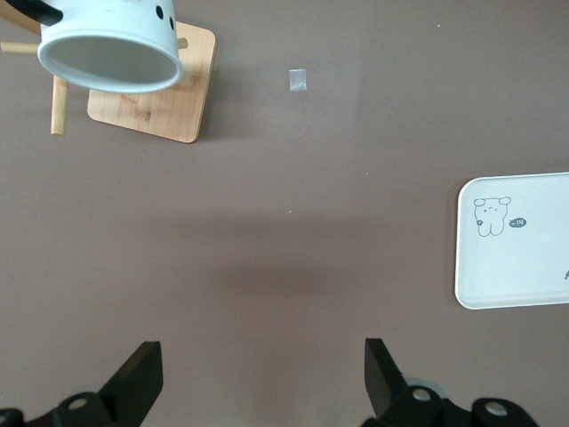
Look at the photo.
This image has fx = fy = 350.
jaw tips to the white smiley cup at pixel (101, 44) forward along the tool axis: 4.3 in
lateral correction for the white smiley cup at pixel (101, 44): 5.1 in to the left
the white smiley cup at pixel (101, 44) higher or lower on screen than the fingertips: higher
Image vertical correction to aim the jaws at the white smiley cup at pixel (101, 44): up
